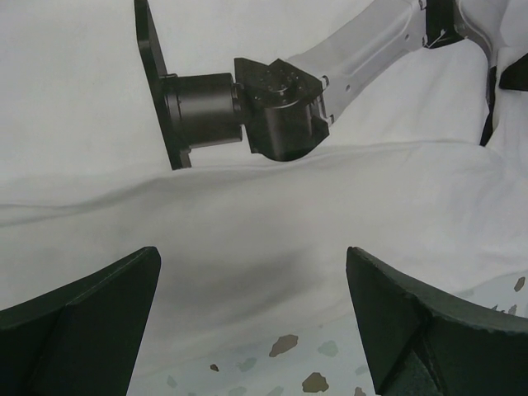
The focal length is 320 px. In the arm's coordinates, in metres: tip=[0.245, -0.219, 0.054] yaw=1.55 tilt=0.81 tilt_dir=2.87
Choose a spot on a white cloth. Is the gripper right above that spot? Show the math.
White cloth: pixel (252, 233)
Going straight down, the gripper lands at: (235, 237)
Gap right in the picture ≈ 0.009 m
Gap up in the picture ≈ 0.001 m
Picture right, in the arm's axes = (cos(yaw), sin(yaw)) = (cos(1.55), sin(1.55)) = (0.021, 1.000)
Picture up, in the arm's axes = (-sin(yaw), cos(yaw)) = (-1.000, 0.021)
Move = gap right × picture right + gap up × picture up = 0.009 × (0.021, 1.000) + 0.001 × (-1.000, 0.021) = (-0.001, 0.009) m
Goal = tip + move = (0.245, -0.219) + (-0.001, 0.009) = (0.244, -0.210) m
Distance to move = √((-0.001)² + 0.009²) = 0.009 m
Lined up (within 0.02 m)? 0.009 < 0.02, so yes
